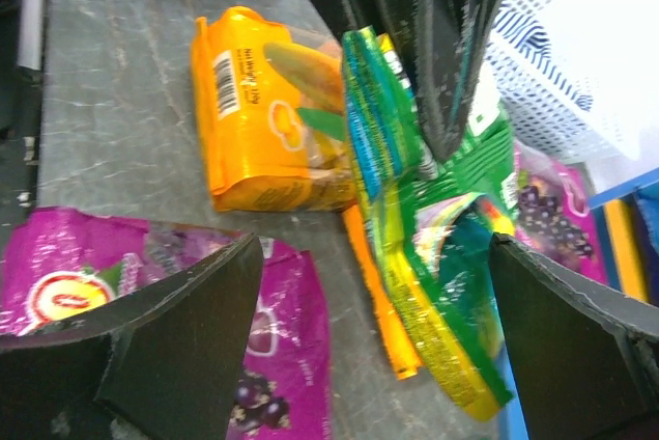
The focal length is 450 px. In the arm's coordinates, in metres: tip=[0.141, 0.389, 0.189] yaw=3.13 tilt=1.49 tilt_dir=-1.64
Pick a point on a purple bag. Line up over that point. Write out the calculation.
Purple bag: at (80, 257)
Spot straight below the gripper: (374, 242)
Error right in the picture ≈ -0.075 m
Error up in the picture ≈ 0.012 m, after correcting for the viewing angle (in raw pixels, the point is below the landing spot)
Picture right, in the arm's axes = (cos(yaw), sin(yaw)) = (cos(3.13), sin(3.13)) = (-1.000, 0.012)
Picture up, in the arm's axes = (-sin(yaw), cos(yaw)) = (-0.012, -1.000)
Move = error right × picture right + error up × picture up = -0.075 × (-1.000, 0.012) + 0.012 × (-0.012, -1.000) = (0.075, -0.013) m
Target = tip + move = (0.141, 0.389) + (0.075, -0.013) = (0.216, 0.376) m
Distance to move = √(0.075² + (-0.013)²) = 0.076 m
Lined up to begin with (within 0.02 m)? 0.076 ≥ 0.02, so no
